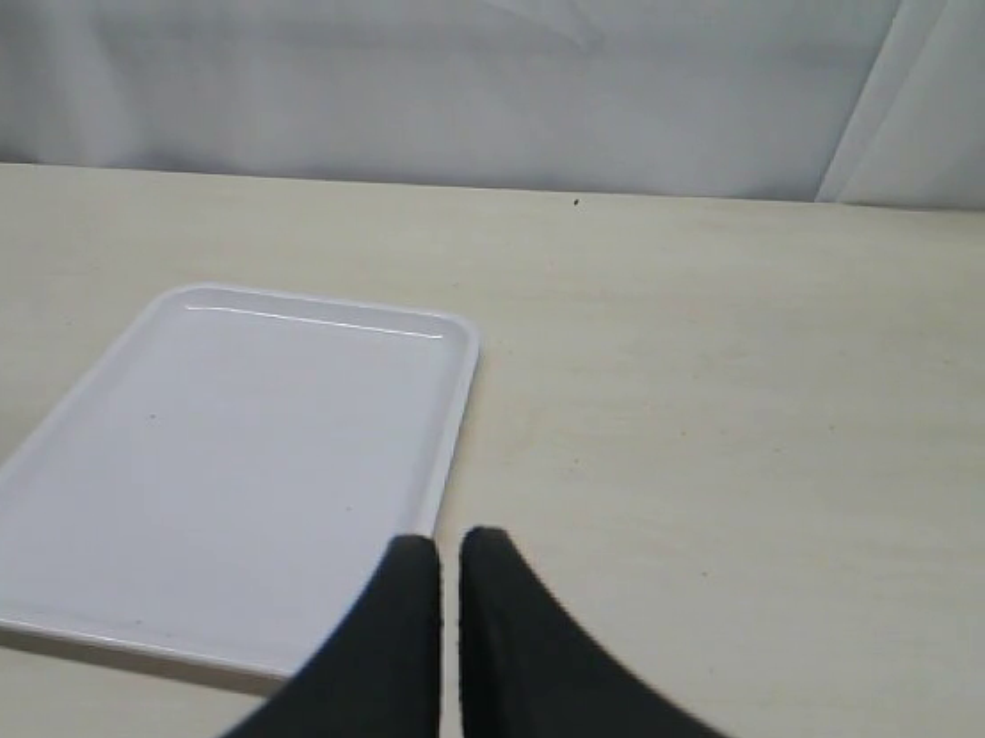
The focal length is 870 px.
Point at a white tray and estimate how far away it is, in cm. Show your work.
Position in the image: (205, 505)
Opposite edges: (29, 437), (435, 509)
Size in pixels = √((435 − 29)² + (509 − 437)²) = 412 px
Physical size ≈ 19.6 cm
Depth = focal length × physical size / size in pixels = 870 × 19.6 / 412 = 41.4 cm
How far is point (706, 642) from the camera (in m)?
0.337
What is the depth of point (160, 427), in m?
0.437
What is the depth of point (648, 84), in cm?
63.4
